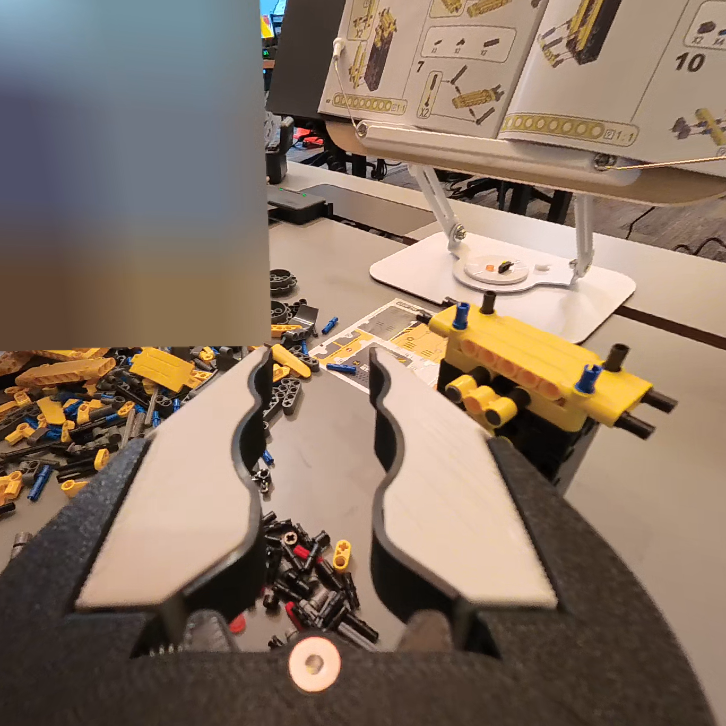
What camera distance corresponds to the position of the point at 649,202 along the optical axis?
0.28 metres

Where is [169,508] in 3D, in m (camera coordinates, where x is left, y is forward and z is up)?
(0.035, 0.073, -0.027)

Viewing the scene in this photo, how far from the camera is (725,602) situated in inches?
8.00

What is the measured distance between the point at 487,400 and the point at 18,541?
24.7 cm

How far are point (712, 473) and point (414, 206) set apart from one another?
1.668 ft

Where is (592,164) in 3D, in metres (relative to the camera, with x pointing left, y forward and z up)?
(-0.133, 0.277, 0.115)

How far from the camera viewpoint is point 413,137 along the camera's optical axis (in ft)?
1.12

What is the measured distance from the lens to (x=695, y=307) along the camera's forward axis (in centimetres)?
41.6

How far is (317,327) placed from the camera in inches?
15.41

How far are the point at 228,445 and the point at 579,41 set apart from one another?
0.31 meters

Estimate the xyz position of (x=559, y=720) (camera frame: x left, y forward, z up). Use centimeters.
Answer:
(-2.2, 4.7, -4.0)

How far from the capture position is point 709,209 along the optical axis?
2.73 m

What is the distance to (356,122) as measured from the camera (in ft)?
1.30

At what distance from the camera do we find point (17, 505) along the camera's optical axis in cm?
23.2

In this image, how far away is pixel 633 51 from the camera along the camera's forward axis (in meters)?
0.26
